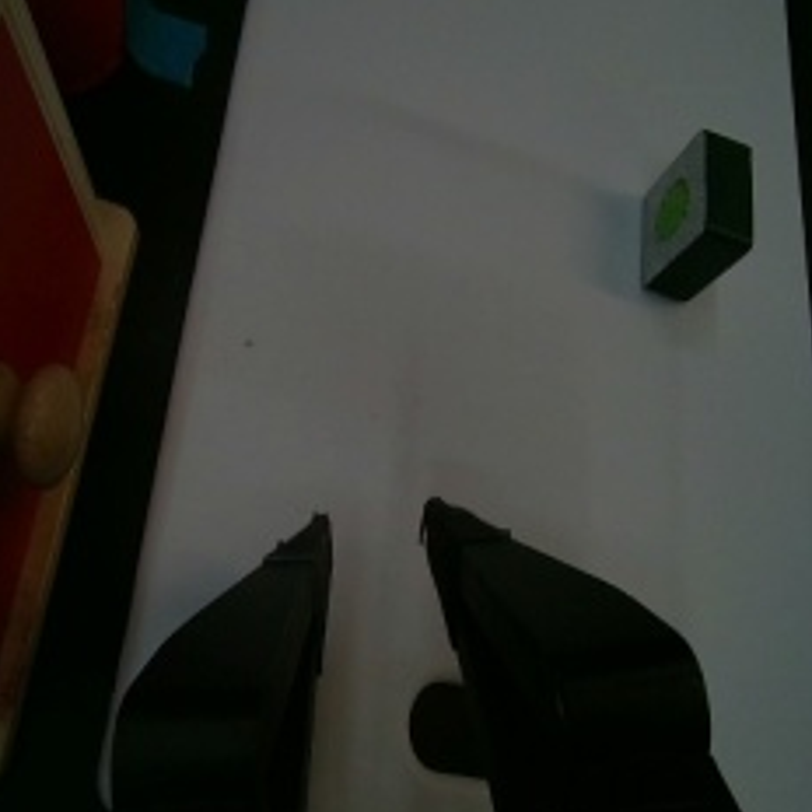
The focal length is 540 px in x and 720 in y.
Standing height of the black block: 35 millimeters.
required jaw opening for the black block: 40 millimeters.
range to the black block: 200 millimeters.
